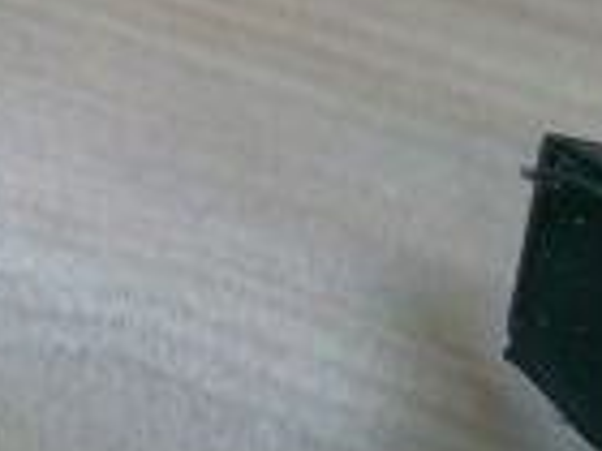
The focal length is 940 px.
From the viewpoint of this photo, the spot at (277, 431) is 0.113 m away.
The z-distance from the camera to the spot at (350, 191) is 0.126 m.
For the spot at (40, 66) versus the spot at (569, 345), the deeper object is the spot at (40, 66).
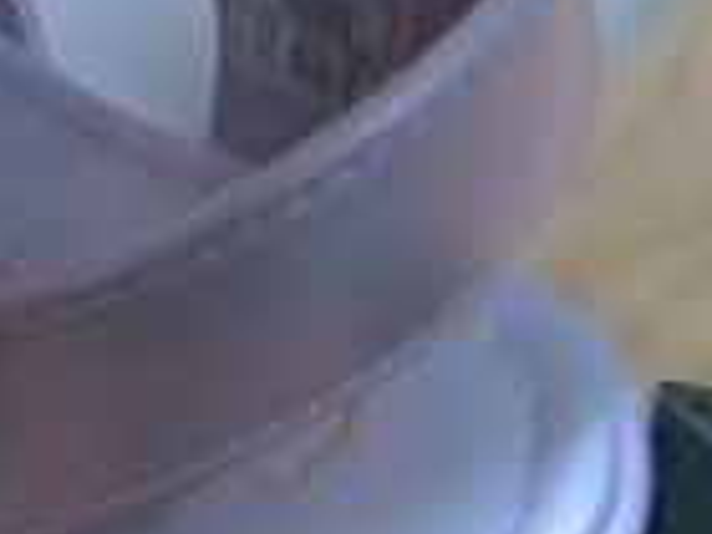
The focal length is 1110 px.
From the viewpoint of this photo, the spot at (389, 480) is 0.113 m away.
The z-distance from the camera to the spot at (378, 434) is 0.116 m.
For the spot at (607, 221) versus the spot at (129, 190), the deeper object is the spot at (607, 221).
